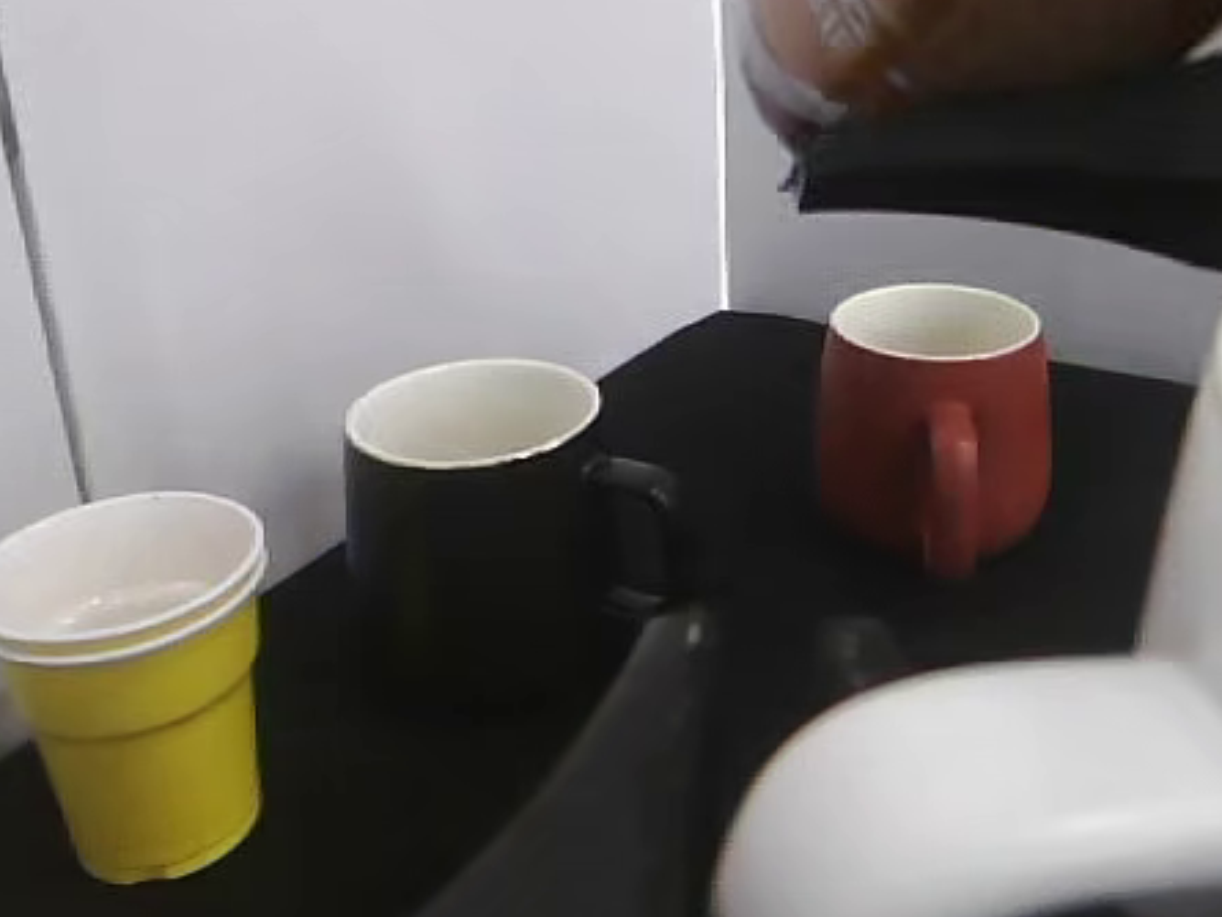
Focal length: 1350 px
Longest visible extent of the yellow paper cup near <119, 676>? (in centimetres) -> 10.1 centimetres
